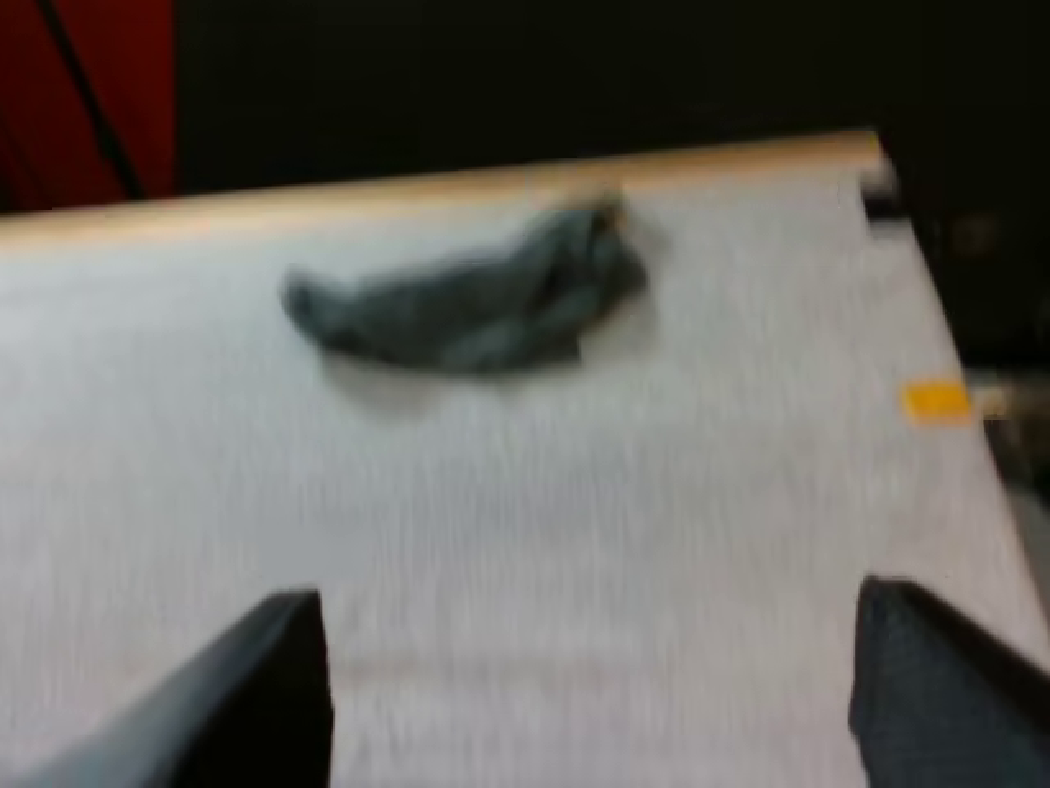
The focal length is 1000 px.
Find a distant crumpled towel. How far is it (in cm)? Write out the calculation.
Location: (474, 306)
Opposite edges: (316, 344), (640, 265)
Size in pixels = sqrt((640 - 316)^2 + (344 - 265)^2) = 333 px
True size: about 22.5 cm
Depth = focal length * true size / size in pixels = 1000 * 22.5 / 333 = 67.6 cm
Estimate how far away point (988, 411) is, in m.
0.564
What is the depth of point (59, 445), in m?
0.622
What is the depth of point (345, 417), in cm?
60.6
